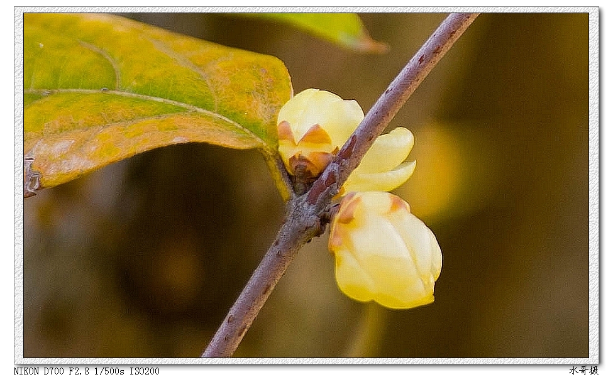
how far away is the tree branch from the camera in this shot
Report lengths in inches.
4.8 in
